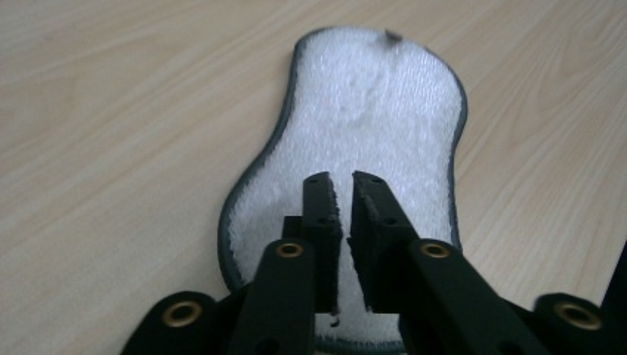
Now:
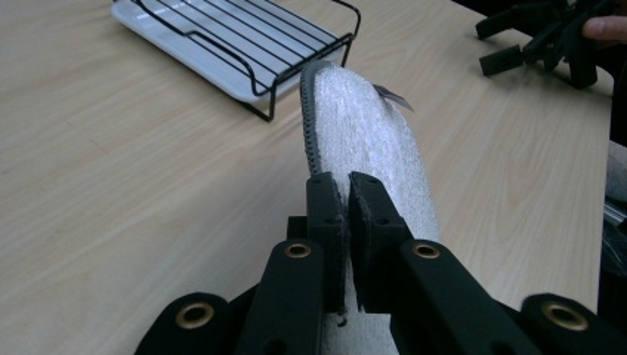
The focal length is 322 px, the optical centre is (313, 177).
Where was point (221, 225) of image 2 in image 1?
[218, 53]
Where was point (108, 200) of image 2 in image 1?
[101, 18]
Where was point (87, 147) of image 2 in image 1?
out of view
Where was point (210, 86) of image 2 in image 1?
out of view
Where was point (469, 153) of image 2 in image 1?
[521, 18]
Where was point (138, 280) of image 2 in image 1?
[125, 91]
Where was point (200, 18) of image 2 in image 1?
out of view
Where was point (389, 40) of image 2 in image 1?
out of view
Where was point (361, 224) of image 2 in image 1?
on the gripper
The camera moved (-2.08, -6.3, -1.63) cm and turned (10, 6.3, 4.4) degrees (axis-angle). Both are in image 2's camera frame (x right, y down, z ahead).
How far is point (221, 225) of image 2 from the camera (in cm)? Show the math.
Match in image 1: (218, 53)
Lens distortion: small
With the camera's turn undone = (218, 53) rotated by (-10, -6.3, -4.4) degrees = (177, 119)
Shift in y = 119 - 225 = -106 px
Pixels from centre = 119 - 177 = -58 px
Depth = (focal length × move down - pixels from centre × move ahead) / shift = (322 × (-6.3) - (-58) × (-1.63)) / (-106) = (-2028.6 - 94.54) / (-106) = -2123.14 / (-106) = 20.0 cm
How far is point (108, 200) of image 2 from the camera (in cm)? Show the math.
Match in image 1: (101, 18)
Lens distortion: small
With the camera's turn undone = (101, 18) rotated by (-10, -6.3, -4.4) degrees = (53, 91)
Shift in y = 91 - 200 = -109 px
Pixels from centre = 91 - 177 = -86 px
Depth = (focal length × move down - pixels from centre × move ahead) / shift = (322 × (-6.3) - (-86) × (-1.63)) / (-109) = (-2028.6 - 140.18) / (-109) = -2168.78 / (-109) = 19.9 cm
